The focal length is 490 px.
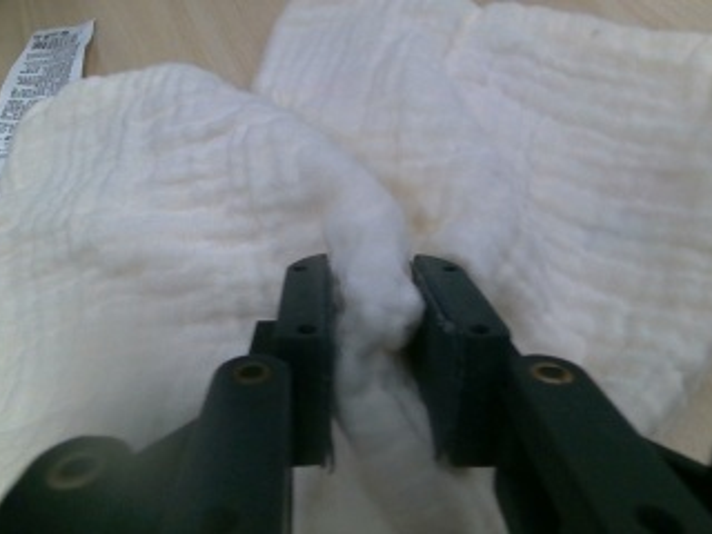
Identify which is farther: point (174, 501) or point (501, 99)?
point (501, 99)

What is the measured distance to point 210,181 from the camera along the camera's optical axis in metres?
0.117

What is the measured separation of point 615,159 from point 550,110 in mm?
23

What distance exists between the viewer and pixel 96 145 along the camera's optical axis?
13.3 centimetres

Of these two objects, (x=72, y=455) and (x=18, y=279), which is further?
(x=18, y=279)

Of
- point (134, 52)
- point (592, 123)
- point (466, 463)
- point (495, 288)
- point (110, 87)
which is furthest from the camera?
point (134, 52)

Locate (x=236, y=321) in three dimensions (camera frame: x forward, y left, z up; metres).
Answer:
(0.099, 0.025, -0.011)

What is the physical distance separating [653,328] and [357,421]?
57 mm

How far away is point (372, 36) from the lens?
0.525 feet

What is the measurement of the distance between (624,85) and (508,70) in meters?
0.030

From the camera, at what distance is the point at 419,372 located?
88mm

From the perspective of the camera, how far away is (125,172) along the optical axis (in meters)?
0.124

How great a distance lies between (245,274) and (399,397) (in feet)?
0.135

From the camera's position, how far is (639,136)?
0.368 ft

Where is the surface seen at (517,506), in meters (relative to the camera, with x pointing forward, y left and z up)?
(0.069, -0.023, -0.034)

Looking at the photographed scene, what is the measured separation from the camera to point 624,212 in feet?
0.341

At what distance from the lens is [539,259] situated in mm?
101
